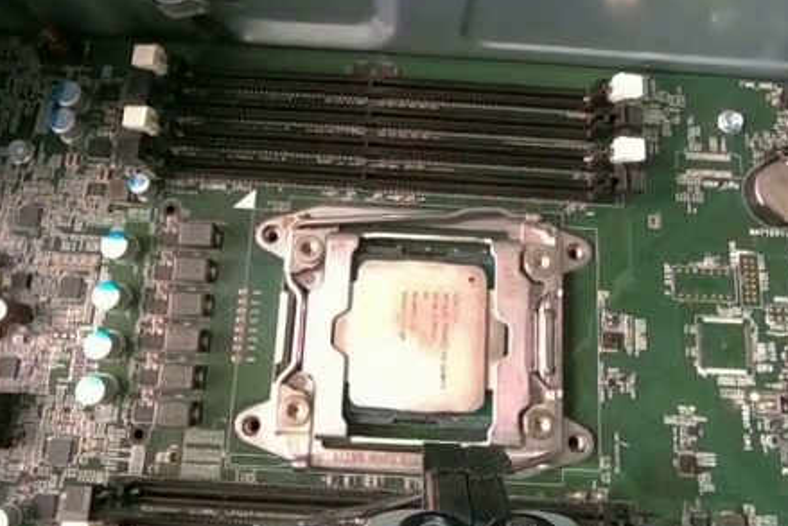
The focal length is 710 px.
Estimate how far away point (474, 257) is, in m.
0.216
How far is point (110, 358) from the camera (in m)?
0.203
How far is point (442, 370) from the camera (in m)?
0.202
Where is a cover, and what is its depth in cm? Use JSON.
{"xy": [528, 318], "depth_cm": 20.8}
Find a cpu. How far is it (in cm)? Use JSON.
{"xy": [413, 331], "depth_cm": 20.5}
